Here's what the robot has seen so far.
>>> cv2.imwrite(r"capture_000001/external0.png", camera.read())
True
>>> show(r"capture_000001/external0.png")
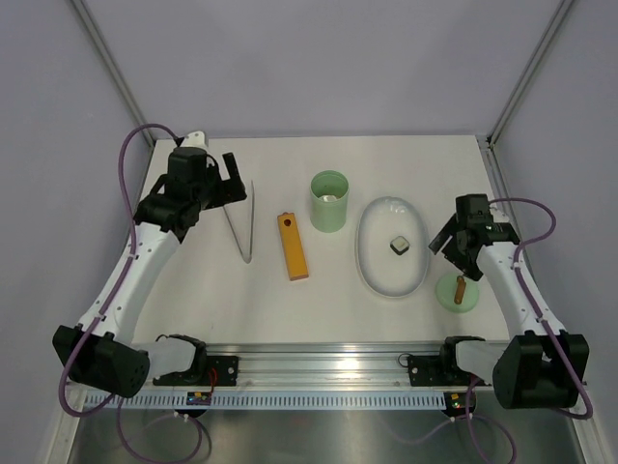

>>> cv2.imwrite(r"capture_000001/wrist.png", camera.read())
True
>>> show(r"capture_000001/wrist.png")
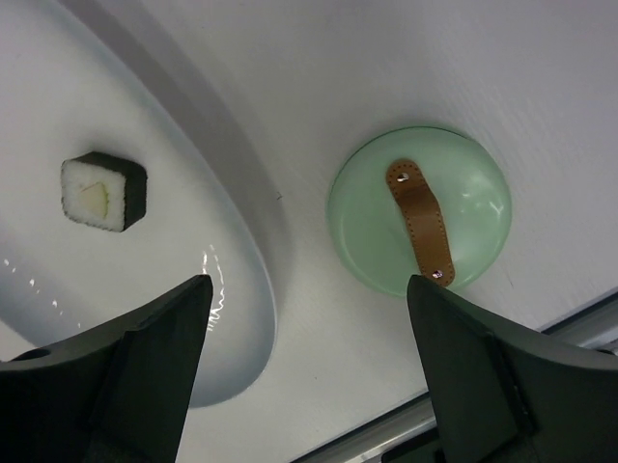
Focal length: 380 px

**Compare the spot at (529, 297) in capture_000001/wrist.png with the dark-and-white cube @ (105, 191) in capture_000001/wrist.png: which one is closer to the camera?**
dark-and-white cube @ (105, 191) in capture_000001/wrist.png

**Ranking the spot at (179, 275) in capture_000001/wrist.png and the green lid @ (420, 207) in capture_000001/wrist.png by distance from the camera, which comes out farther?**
spot at (179, 275) in capture_000001/wrist.png

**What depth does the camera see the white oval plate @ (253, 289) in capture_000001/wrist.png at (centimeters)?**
24.7

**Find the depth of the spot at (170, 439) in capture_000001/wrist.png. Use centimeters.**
10.9

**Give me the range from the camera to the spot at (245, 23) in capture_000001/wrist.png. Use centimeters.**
20.4

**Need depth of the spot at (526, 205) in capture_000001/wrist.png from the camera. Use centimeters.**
22.9

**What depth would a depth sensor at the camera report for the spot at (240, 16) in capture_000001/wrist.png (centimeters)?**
20.3

